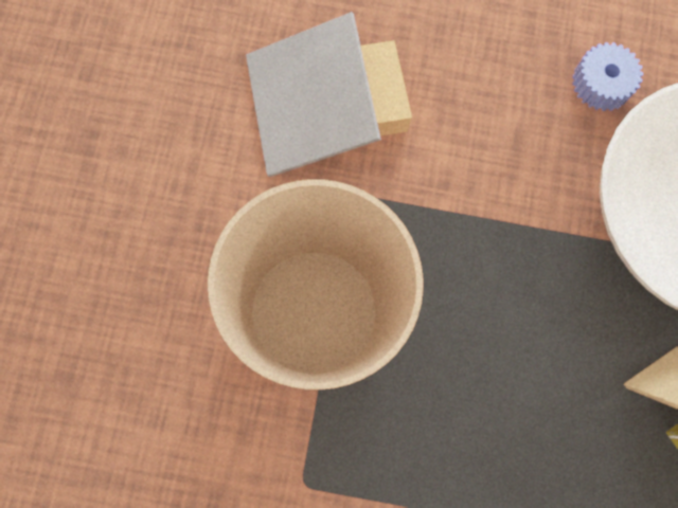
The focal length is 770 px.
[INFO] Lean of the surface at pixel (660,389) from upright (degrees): 22
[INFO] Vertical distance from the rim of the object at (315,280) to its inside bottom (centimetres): 10
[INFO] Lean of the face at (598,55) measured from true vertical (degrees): 89
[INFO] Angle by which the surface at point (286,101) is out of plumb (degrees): 65
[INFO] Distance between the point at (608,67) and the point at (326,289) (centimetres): 26
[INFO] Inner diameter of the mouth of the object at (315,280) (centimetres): 11
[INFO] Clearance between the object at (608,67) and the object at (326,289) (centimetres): 20
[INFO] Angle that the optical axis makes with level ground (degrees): 75
